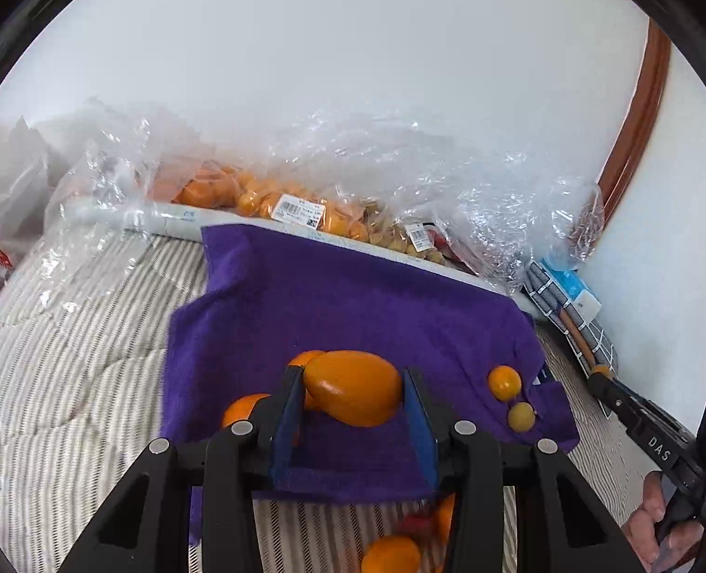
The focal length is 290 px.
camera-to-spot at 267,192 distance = 32.7 centimeters
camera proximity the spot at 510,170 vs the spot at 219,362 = the spot at 219,362
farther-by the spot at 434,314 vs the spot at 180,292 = 8.2 centimeters
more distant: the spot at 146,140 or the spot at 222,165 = the spot at 222,165
